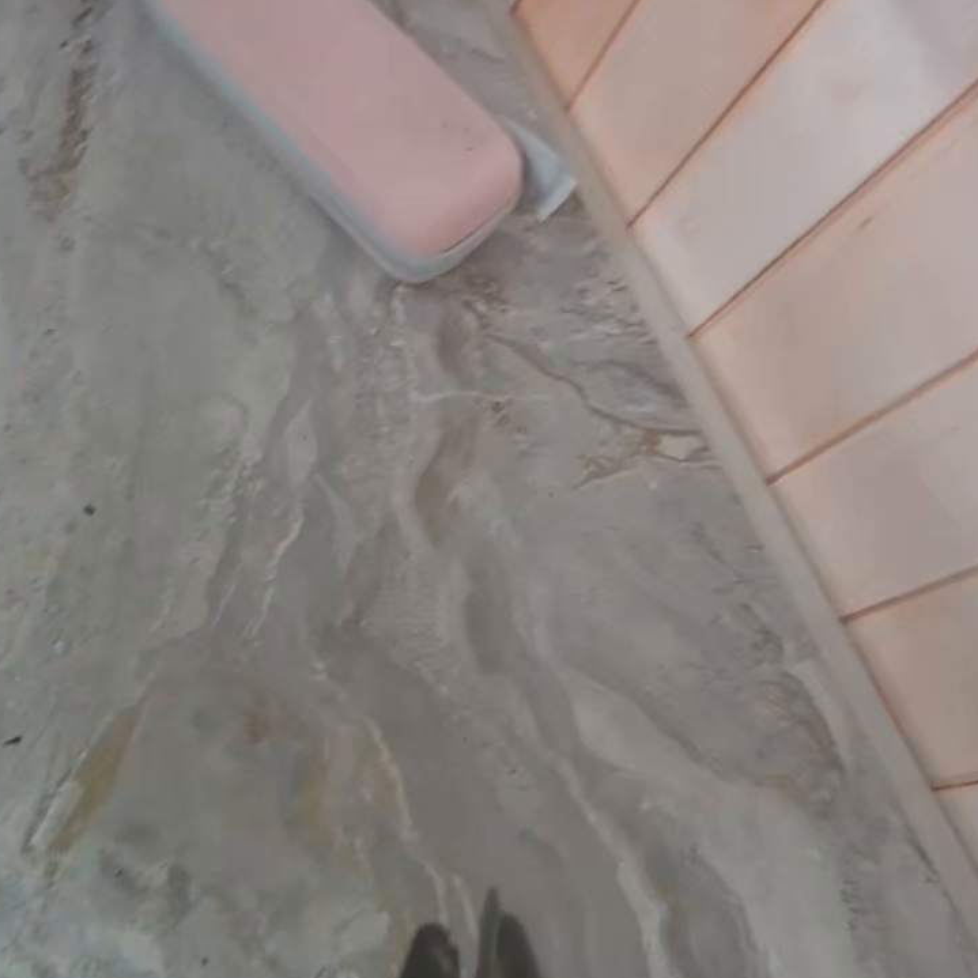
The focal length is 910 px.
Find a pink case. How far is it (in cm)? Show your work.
Pixel: (412, 167)
Endpoints: (268, 136), (388, 20)
Span in pixels = √((388 − 268)² + (136 − 20)²) = 167 px
Real span ≈ 7.1 cm
Distance from the camera = focal length × real span ÷ span in pixels = 910 × 7.1 ÷ 167 = 38.7 cm
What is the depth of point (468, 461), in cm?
36.9
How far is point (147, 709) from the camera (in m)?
0.296
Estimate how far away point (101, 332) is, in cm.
33.8
